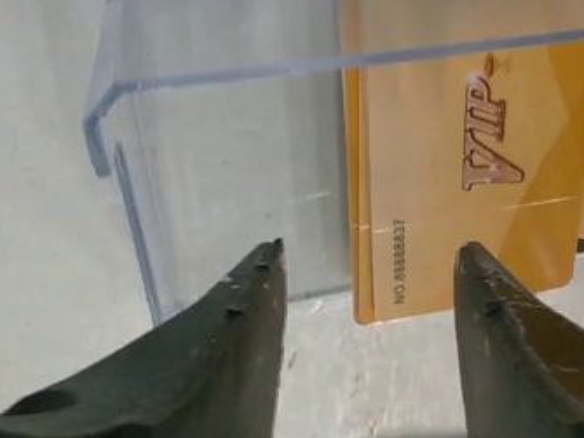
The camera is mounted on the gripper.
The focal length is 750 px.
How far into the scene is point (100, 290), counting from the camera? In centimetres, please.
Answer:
Roughly 18.9 cm.
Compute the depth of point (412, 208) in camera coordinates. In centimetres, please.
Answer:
17.1 cm, roughly.
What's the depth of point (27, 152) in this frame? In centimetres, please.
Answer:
It's 16.8 cm away.
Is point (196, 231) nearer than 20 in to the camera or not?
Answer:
yes
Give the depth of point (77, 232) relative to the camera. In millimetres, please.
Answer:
Roughly 180 mm from the viewpoint.
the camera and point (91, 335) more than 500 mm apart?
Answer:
no
